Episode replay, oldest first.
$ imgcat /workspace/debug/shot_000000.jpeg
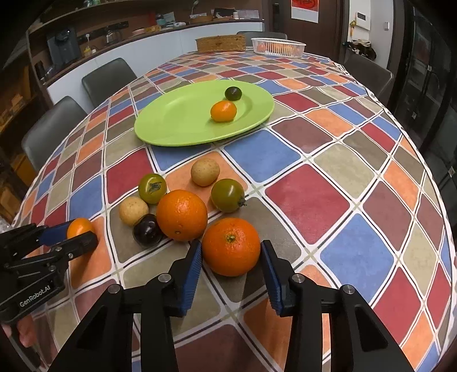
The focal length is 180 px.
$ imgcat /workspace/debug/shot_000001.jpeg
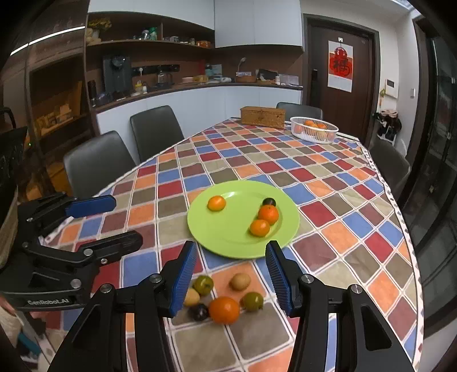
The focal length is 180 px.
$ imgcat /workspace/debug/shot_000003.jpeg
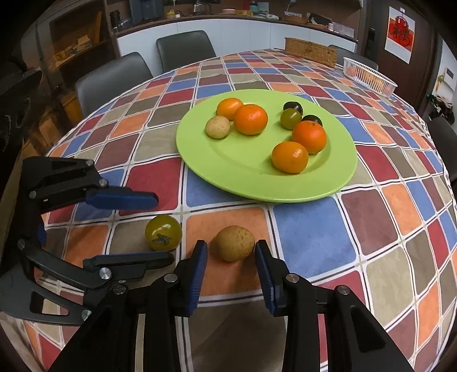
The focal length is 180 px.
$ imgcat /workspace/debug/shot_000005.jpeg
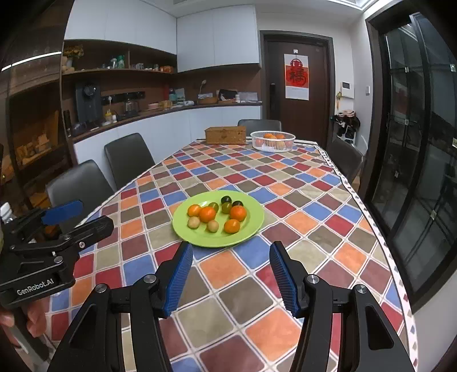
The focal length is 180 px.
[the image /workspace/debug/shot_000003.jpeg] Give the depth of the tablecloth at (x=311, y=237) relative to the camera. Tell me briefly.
Roughly 13.4 cm.
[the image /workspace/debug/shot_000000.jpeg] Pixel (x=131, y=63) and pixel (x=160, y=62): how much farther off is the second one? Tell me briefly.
29.5 cm.
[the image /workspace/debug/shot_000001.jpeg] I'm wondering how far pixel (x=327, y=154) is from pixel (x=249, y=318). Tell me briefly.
Close to 66.4 cm.
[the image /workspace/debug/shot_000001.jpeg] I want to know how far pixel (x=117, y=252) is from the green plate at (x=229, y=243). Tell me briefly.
Around 20.6 cm, point to point.
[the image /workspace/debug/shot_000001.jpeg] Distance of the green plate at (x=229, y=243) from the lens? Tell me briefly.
29.0 cm.
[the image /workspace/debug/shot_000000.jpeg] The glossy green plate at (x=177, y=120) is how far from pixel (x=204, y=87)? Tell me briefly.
Somewhere around 11.5 cm.
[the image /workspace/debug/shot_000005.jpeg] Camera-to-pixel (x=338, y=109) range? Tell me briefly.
Estimated at 177.8 cm.
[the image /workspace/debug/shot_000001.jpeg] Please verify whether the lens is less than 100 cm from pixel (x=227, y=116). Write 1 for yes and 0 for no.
0
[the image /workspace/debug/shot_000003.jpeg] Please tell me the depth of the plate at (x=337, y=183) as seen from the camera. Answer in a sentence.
That's 14.0 cm.
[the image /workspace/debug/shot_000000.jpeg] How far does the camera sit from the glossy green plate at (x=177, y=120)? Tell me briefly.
Close to 24.4 cm.
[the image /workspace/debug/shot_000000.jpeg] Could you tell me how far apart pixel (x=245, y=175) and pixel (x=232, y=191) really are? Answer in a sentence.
The distance is about 4.2 cm.
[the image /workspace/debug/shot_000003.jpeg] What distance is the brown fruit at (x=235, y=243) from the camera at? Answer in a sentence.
It's roughly 11.4 cm from the lens.
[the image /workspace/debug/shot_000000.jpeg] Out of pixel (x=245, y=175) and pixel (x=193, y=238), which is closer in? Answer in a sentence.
Pixel (x=193, y=238) is closest.
